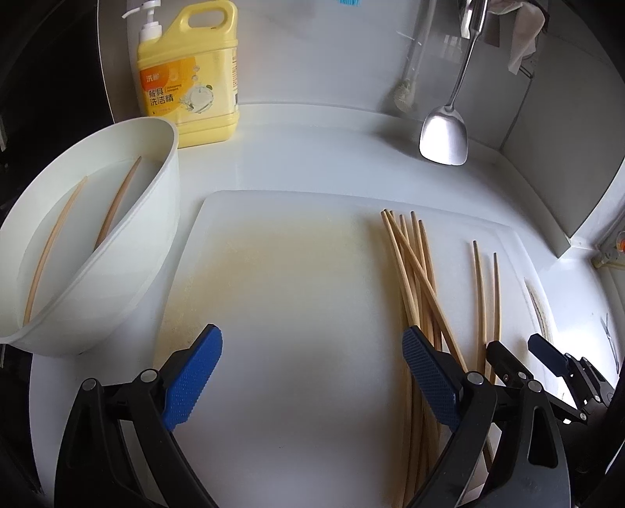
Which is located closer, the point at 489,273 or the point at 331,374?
the point at 331,374

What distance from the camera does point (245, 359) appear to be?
0.14 metres

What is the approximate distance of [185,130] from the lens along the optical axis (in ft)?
0.86

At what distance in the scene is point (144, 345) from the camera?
0.14 m

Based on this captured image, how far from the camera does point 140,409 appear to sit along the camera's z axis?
49 millimetres

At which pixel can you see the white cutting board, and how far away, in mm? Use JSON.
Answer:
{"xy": [289, 297], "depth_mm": 162}

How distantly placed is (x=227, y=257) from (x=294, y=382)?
104 mm

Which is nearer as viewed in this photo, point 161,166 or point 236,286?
point 236,286

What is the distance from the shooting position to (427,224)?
0.729ft

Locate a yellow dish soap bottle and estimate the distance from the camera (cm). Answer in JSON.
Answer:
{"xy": [191, 74], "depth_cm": 20.1}

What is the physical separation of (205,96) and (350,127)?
240mm

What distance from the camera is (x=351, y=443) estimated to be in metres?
0.11

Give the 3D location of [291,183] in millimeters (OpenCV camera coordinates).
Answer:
(-23, -85, 252)

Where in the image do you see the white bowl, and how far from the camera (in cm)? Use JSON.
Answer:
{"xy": [129, 250], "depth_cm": 11.5}

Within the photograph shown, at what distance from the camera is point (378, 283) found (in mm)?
175

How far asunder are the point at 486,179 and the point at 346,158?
11.33 inches

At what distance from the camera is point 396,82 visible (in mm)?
299

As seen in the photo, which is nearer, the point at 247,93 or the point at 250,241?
the point at 250,241

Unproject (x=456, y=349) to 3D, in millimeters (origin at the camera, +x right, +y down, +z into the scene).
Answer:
(99, 60, 135)

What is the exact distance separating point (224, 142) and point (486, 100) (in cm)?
48.9
